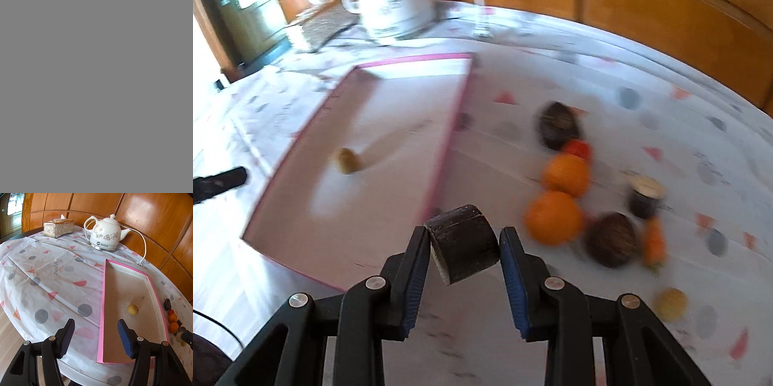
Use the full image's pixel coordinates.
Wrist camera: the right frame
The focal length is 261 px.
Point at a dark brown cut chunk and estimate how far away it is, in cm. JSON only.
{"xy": [463, 244], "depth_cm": 11.1}
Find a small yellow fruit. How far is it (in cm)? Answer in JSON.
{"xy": [348, 159], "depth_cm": 24.5}
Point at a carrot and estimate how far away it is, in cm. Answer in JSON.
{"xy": [655, 241], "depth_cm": 15.8}
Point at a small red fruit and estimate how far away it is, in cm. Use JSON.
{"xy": [578, 147], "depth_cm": 21.7}
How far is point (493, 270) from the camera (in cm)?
17.9
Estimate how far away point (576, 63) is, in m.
0.300
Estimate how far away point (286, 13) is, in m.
1.031
